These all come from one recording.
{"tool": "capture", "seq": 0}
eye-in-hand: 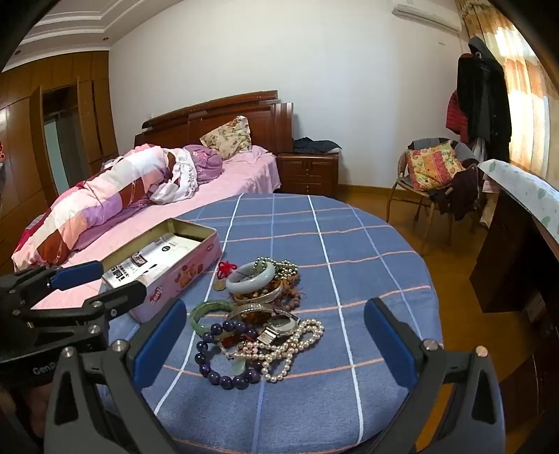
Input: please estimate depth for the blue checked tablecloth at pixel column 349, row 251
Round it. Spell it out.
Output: Thirty-five centimetres
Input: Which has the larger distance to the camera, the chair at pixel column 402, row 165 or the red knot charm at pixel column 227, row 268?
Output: The chair
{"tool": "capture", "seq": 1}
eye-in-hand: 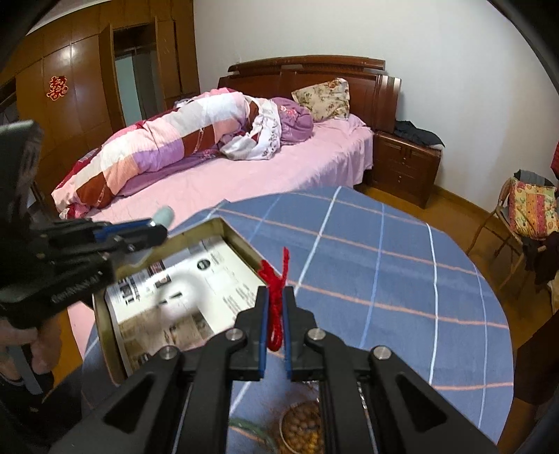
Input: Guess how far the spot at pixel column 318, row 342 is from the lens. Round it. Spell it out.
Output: Seven centimetres
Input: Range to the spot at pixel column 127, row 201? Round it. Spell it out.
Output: Seventy-four centimetres
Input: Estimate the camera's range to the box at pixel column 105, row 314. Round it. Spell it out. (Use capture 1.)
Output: Nineteen centimetres
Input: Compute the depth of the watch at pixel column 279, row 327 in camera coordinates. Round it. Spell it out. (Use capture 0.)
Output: Twenty-three centimetres
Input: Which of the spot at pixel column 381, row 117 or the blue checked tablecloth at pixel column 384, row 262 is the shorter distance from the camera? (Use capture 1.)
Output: The blue checked tablecloth at pixel column 384, row 262
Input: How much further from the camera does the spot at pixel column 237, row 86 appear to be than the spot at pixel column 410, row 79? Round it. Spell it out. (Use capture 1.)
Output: Eighty-seven centimetres
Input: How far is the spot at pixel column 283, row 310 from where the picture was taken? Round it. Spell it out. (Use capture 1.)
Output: Ten centimetres
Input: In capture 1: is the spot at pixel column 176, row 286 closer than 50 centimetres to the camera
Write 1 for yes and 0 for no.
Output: 1
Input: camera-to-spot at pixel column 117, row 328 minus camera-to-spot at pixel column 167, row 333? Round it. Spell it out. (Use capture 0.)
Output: Fifteen centimetres
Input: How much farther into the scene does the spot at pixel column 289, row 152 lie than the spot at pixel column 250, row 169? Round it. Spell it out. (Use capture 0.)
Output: Thirty-three centimetres
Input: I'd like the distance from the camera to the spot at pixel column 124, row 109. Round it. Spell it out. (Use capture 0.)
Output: Two hundred thirteen centimetres
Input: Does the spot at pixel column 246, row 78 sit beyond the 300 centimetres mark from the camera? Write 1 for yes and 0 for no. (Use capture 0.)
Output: 0
